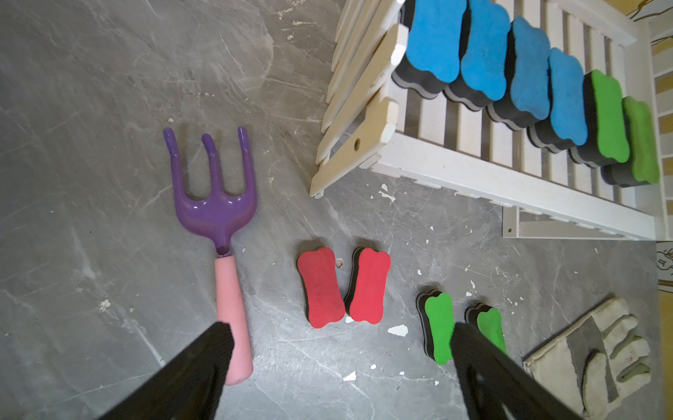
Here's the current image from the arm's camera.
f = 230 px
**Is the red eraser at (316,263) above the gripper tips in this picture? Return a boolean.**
True.

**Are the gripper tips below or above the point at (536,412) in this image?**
The gripper tips appear above the point at (536,412) in the image.

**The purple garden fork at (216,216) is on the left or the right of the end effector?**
I'm going with left.

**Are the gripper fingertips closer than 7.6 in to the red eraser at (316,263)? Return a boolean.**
true

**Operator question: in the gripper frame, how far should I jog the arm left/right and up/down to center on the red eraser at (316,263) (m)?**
To line the gripper up with the red eraser at (316,263) in its own frame, it should move 0.021 m to the left and 0.069 m down.

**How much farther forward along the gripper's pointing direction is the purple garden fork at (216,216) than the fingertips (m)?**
0.132 m more.

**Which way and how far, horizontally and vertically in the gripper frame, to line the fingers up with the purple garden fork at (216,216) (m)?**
It's 0.116 m to the left and 0.023 m down in the gripper's frame.

